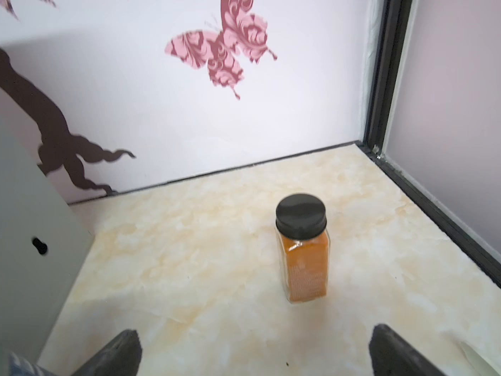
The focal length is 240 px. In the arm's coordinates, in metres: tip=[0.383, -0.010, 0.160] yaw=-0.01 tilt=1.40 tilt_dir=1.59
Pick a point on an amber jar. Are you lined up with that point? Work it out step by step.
Amber jar: at (303, 255)
Going straight down, the gripper lands: below the image
Offset right in the image ≈ 0.033 m
Offset up in the image ≈ 0.092 m
Image right, in the arm's axes = (cos(yaw), sin(yaw)) = (cos(-0.01), sin(-0.01)) = (1.000, -0.010)
Image up, in the arm's axes = (-sin(yaw), cos(yaw)) = (0.010, 1.000)
Move = offset right × image right + offset up × image up = 0.033 × (1.000, -0.010) + 0.092 × (0.010, 1.000) = (0.034, 0.092) m
New position = tip + move = (0.383, -0.010) + (0.034, 0.092) = (0.417, 0.082) m
Length of the move = √(0.034² + 0.092²) = 0.098 m
Lined up (within 0.02 m)? 0.098 ≥ 0.02, so no
